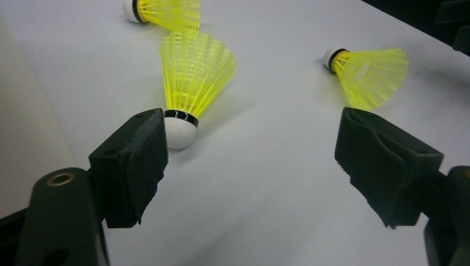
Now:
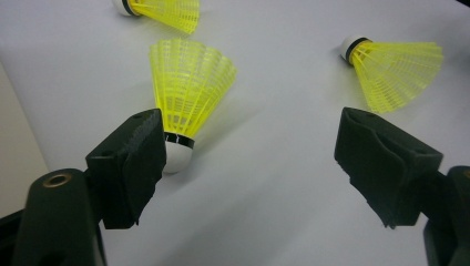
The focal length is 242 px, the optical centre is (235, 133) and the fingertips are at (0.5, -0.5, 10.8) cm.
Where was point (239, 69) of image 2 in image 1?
[239, 63]
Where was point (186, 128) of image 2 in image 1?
[192, 108]
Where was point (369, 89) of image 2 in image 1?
[350, 91]
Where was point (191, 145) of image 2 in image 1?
[195, 124]
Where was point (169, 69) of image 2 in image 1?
[179, 56]
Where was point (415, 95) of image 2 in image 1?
[388, 97]
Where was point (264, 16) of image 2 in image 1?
[257, 30]
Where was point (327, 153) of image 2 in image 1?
[320, 148]
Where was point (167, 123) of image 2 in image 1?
[176, 103]
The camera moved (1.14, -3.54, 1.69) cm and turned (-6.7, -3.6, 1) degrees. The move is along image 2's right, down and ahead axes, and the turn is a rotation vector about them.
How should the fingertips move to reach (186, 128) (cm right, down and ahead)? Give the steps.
Same point in image 1: (192, 108)
Lens distortion: small
Corrected for the turn = (192, 108) rotated by (6.7, 3.6, -1) degrees = (206, 80)
Disparity in y = 80 - 128 = -48 px
Pixels from centre = 80 - 133 = -53 px
Depth = (focal length × move down - pixels from centre × move ahead) / disparity = (242 × (-3.54) - (-53) × 1.69) / (-48) = (-856.68 - (-89.57)) / (-48) = -767.11 / (-48) = 16.0 cm
Right of the camera = (x - centre x) × depth / focal length = (186 - 235) × 16.0 / 242 = -3.2 cm
Down from the camera = (y - centre y) × depth / focal length = (128 - 133) × 16.0 / 242 = -0.3 cm
Offset = (right, down, depth) - fingertips = (-3.2, -0.3, 16.0) - (0.5, -0.5, 10.8) = (-3.7, 0.2, 5.2) cm
Between the fingers? no
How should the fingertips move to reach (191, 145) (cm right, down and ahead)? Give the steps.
Same point in image 1: (195, 124)
Lens distortion: small
Corrected for the turn = (195, 124) rotated by (6.7, 3.6, -1) degrees = (210, 96)
Disparity in y = 96 - 145 = -49 px
Pixels from centre = 96 - 133 = -37 px
Depth = (focal length × move down - pixels from centre × move ahead) / disparity = (242 × (-3.54) - (-37) × 1.69) / (-49) = (-856.68 - (-62.53)) / (-49) = -794.15 / (-49) = 16.2 cm
Right of the camera = (x - centre x) × depth / focal length = (191 - 235) × 16.2 / 242 = -2.9 cm
Down from the camera = (y - centre y) × depth / focal length = (145 - 133) × 16.2 / 242 = 0.8 cm
Offset = (right, down, depth) - fingertips = (-2.9, 0.8, 16.2) - (0.5, -0.5, 10.8) = (-3.4, 1.3, 5.4) cm
Between the fingers? no
